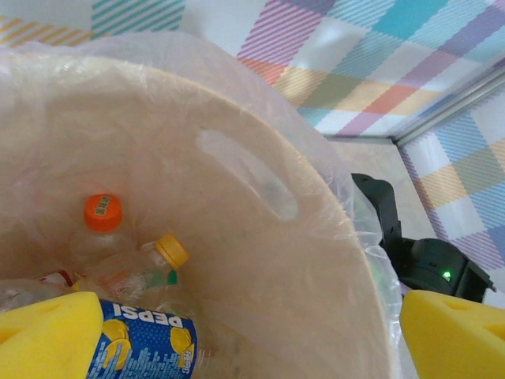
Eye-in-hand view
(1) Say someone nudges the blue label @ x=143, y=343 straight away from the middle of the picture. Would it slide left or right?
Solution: Left.
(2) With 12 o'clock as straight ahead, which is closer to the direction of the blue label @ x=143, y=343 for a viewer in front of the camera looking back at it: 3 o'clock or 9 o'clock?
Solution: 3 o'clock.
